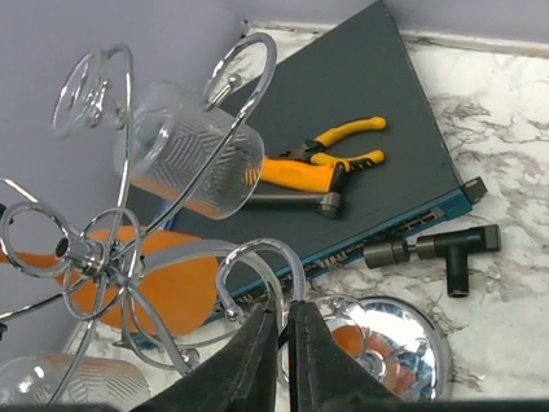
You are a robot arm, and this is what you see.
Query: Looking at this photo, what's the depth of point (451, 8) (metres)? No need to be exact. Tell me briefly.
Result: 0.56 metres from the camera.
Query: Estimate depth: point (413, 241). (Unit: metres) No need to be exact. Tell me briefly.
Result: About 0.50 metres.
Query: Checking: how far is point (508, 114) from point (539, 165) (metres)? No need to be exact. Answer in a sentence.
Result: I get 0.07 metres.
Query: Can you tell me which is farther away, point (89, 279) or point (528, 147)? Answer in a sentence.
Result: Point (528, 147) is further away.
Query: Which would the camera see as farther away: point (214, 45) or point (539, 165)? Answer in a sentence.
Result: I'd go with point (214, 45).
